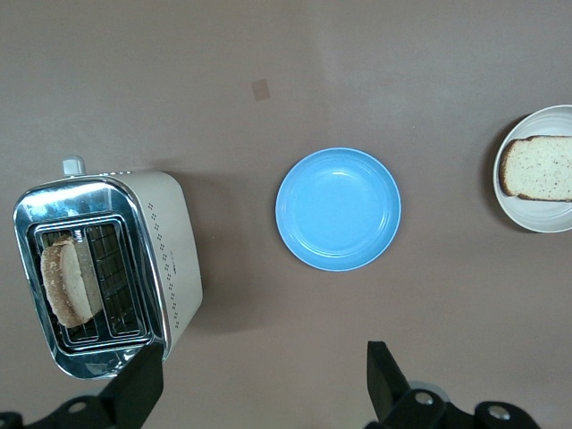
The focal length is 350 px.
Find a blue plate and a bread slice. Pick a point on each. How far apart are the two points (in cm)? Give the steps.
Blue plate: at (338, 201), depth ≈ 56.4 cm
Bread slice: at (534, 169), depth ≈ 54.6 cm
Offset in the image plane ≈ 31.5 cm
Depth offset = 56.4 - 54.6 = 1.8 cm
Distance = sqrt(offset in the image plane^2 + depth offset^2) = sqrt(31.5^2 + 1.8^2) = 31.6 cm
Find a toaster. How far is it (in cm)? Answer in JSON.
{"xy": [130, 214], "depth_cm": 39.3}
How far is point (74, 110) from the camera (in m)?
0.549
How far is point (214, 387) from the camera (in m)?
0.630
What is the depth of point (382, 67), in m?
0.537
